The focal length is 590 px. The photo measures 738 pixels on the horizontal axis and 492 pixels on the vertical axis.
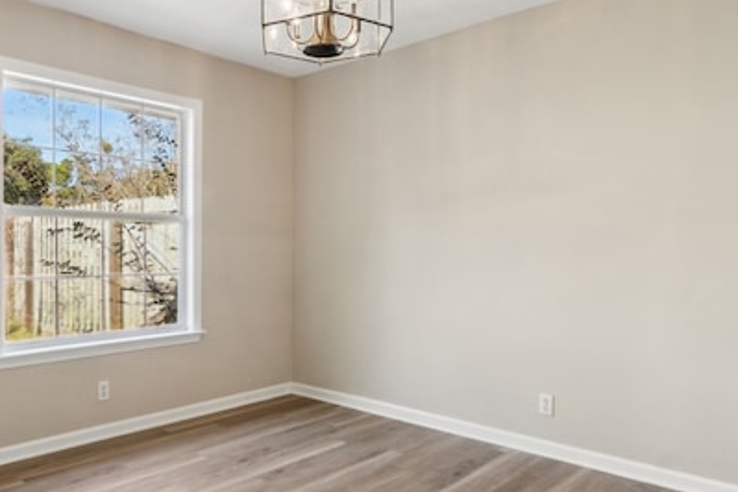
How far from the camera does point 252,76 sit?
4583 millimetres

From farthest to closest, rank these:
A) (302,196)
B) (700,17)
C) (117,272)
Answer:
(302,196) > (117,272) > (700,17)

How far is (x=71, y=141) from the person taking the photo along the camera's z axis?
139 inches

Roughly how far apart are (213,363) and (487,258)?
2.09m

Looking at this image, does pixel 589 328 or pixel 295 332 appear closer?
pixel 589 328

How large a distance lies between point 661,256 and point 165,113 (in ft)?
10.5

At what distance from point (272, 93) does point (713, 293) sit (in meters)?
3.31

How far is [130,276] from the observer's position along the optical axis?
389 cm

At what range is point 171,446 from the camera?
11.5ft

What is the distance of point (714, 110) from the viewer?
10.2 ft

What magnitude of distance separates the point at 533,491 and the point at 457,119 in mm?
2274

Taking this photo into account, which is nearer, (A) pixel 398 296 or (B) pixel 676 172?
(B) pixel 676 172

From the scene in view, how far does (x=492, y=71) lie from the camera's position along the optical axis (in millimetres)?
3842

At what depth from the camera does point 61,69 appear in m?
3.40

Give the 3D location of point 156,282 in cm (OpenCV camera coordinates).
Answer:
(-151, 25, 405)

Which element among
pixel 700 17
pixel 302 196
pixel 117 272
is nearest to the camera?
pixel 700 17

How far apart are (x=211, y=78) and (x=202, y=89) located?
130 millimetres

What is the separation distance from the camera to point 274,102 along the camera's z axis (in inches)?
188

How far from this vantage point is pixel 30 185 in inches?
132

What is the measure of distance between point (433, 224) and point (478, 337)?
807 millimetres

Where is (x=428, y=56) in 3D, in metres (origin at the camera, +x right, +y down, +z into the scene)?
(0.39, -1.29, 4.12)

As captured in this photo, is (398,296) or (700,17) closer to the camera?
(700,17)

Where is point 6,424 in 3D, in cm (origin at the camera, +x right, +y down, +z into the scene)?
(-204, 101, 314)
